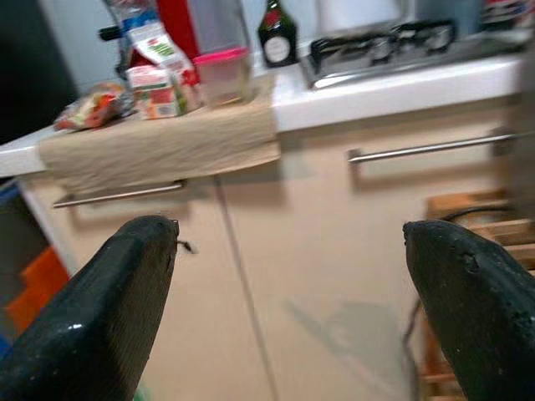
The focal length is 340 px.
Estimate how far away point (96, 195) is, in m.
0.49
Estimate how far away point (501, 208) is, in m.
0.41
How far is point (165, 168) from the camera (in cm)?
44.7
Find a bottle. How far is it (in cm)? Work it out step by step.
Location: (277, 31)
Endpoints: (258, 33), (297, 33)
Apparent span = 297 - 258 = 39 px
Actual span ~ 8.8 cm
Distance from the camera = focal length * actual span / apparent span = 340 * 8.8 / 39 = 76.7 cm
